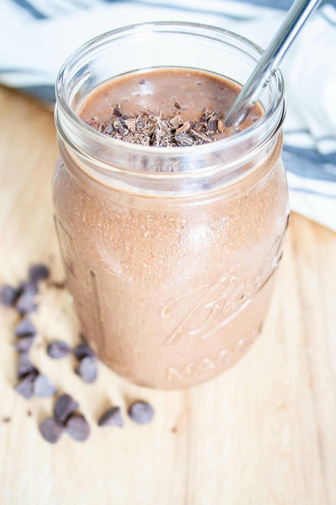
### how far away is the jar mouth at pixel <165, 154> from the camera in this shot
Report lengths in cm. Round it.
23 cm

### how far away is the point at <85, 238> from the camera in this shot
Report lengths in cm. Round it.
26 cm

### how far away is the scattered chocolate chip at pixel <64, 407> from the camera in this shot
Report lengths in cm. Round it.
31 cm

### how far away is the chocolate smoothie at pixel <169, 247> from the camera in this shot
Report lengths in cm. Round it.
25 cm

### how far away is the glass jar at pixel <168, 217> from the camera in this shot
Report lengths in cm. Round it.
25 cm

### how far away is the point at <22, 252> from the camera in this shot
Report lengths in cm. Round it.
37 cm

